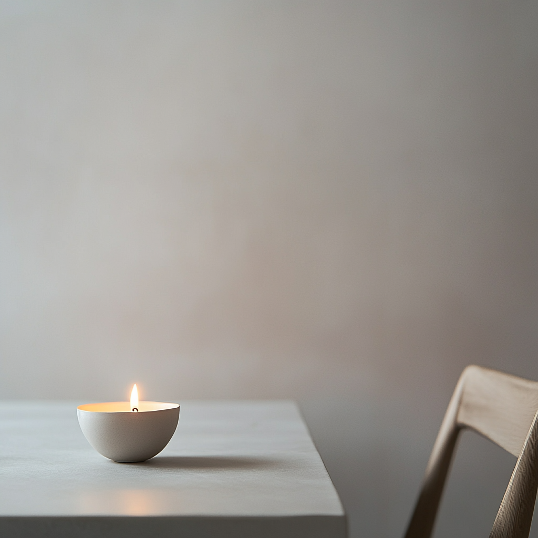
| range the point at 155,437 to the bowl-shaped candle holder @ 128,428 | 3.3 cm |
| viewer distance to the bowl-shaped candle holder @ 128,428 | 91.7 cm |
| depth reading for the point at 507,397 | 107.6 cm |
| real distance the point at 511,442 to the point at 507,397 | 5.7 cm |
